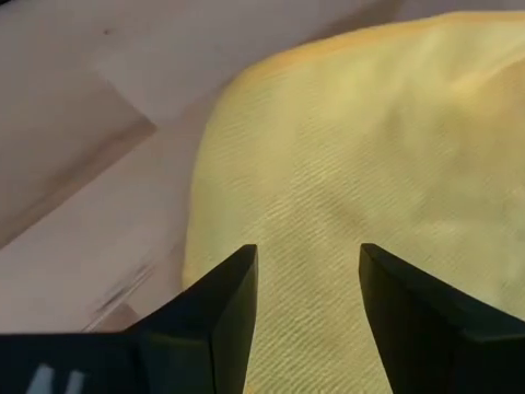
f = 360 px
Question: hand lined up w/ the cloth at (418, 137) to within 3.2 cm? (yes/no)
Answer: No

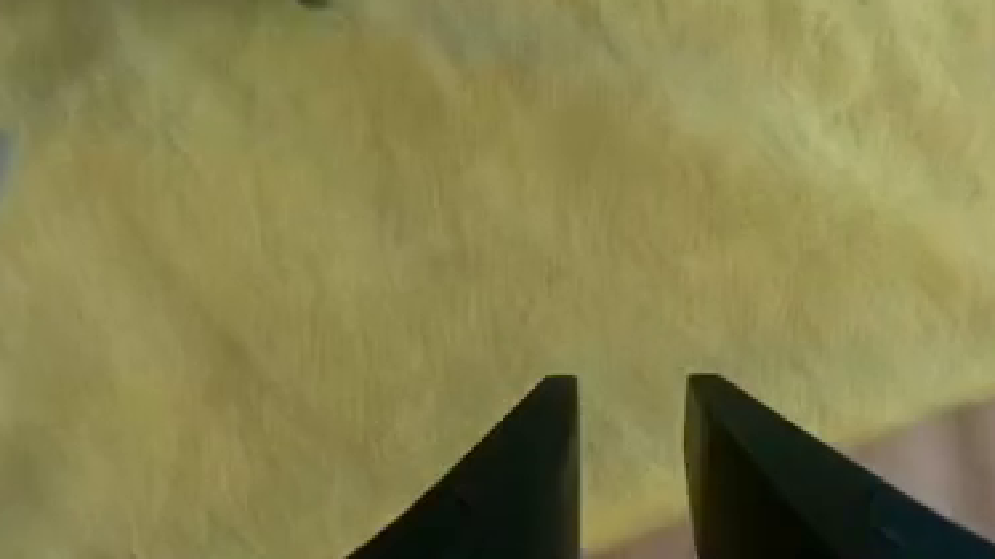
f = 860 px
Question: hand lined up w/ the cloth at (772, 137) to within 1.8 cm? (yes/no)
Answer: No

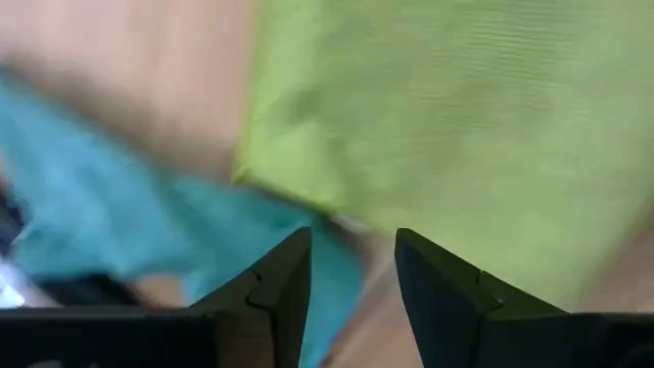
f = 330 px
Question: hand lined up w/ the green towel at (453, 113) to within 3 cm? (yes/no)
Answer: No

